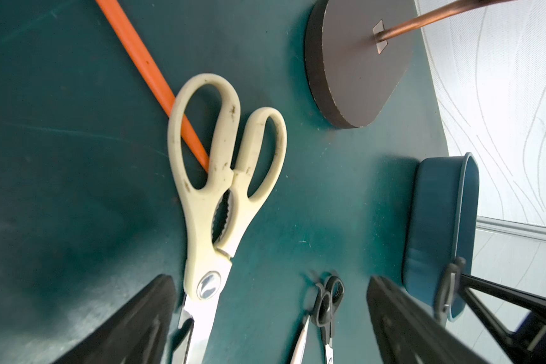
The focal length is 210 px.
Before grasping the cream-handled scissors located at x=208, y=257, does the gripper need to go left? yep
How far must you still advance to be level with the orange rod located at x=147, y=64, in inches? I'd say 2.0 in.
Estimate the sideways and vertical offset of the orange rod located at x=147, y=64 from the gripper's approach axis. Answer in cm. Go 6.0 cm left and 8.4 cm up.
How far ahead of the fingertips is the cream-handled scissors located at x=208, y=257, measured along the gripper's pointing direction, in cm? Approx. 2.4 cm.
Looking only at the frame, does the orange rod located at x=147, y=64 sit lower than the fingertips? Nope.
